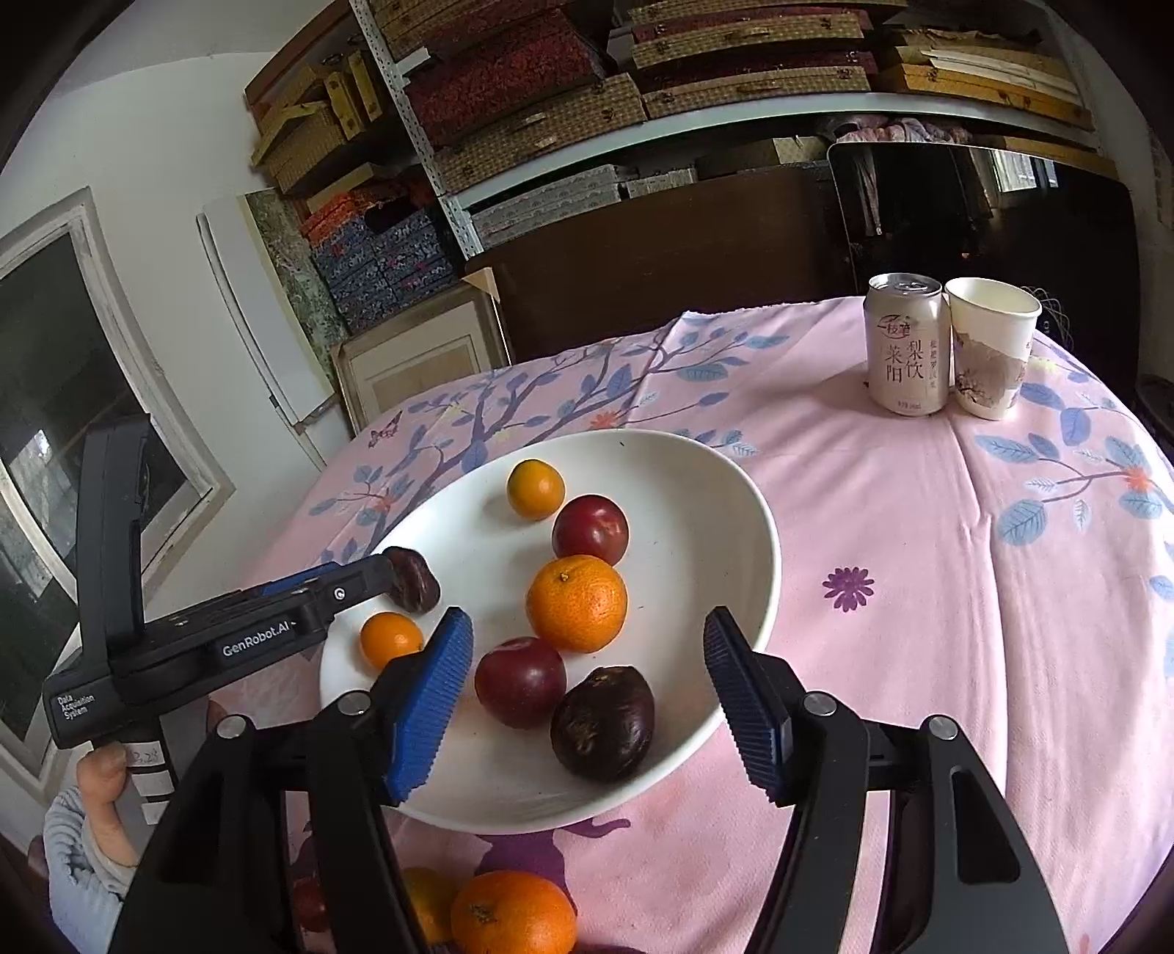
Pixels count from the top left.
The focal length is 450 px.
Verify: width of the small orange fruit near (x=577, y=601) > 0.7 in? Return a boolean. True
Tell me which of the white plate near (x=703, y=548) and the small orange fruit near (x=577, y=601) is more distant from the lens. The white plate
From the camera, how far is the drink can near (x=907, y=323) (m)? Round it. 0.21 m
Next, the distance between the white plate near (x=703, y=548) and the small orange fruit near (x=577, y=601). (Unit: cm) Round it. 8 cm
